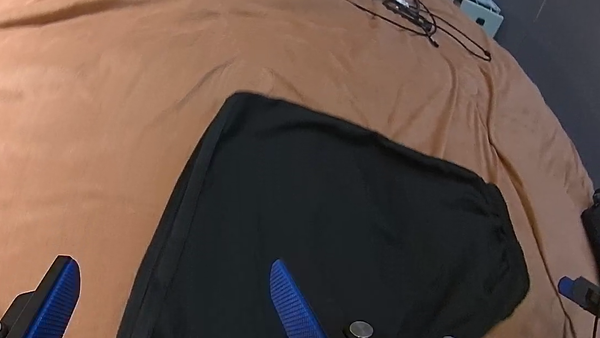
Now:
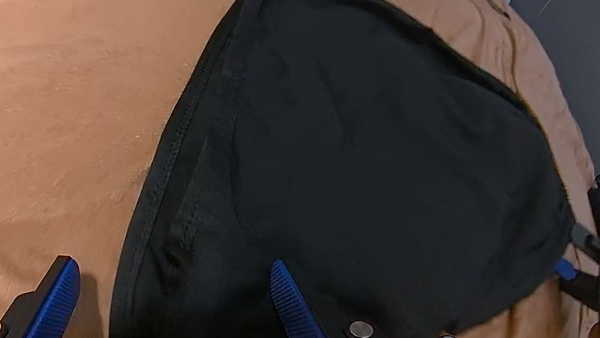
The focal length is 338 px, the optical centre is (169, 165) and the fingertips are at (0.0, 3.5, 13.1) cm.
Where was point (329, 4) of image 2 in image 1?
[278, 131]
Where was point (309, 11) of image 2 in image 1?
[259, 144]
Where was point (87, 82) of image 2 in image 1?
[87, 232]
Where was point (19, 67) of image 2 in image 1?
[40, 219]
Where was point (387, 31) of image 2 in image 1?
[333, 146]
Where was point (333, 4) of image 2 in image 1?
[282, 131]
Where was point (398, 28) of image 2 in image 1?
[345, 139]
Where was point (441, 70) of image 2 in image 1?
[386, 170]
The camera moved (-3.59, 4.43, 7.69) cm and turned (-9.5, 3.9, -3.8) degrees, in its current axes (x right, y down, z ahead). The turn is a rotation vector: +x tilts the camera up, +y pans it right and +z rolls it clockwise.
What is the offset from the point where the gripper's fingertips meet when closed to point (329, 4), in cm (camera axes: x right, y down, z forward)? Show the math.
In image 1: (278, 131)
Lens distortion: too large to triangulate
Depth by eye: about 19.3 cm
Right of the camera: about 11.0 cm
Down from the camera: about -11.1 cm
From the fingertips = (right, down, depth) - fingertips = (11.0, -11.1, 19.3) - (0.0, 3.5, 13.1) = (11.0, -14.6, 6.2) cm
Is that point where the fingertips would close? no
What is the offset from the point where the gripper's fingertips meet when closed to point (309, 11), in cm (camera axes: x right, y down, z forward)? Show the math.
In image 1: (259, 144)
Lens distortion: too large to triangulate
Depth by eye: about 18.9 cm
Right of the camera: about 9.1 cm
Down from the camera: about -10.0 cm
From the fingertips = (right, down, depth) - fingertips = (9.1, -10.0, 18.9) - (0.0, 3.5, 13.1) = (9.1, -13.5, 5.8) cm
Is that point where the fingertips would close? no
